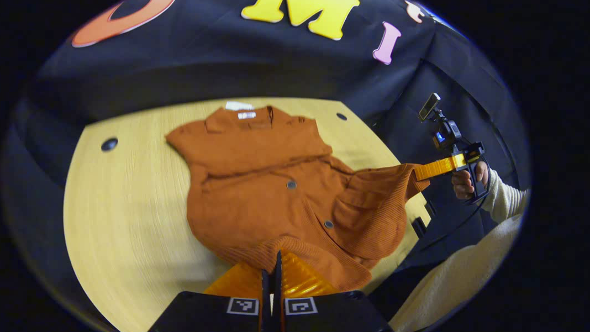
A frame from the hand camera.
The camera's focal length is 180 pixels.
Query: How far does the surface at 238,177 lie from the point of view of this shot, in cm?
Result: That's 34.5 centimeters.
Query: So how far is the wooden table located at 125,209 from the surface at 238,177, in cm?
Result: Looks like 24.6 centimeters.
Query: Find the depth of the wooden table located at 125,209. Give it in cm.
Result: 20.0 centimeters from the camera.
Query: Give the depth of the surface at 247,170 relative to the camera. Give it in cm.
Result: Estimated at 35.3 centimeters.
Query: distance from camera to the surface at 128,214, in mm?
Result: The depth is 199 millimeters.
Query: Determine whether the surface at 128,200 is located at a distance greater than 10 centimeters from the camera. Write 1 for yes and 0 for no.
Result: 1
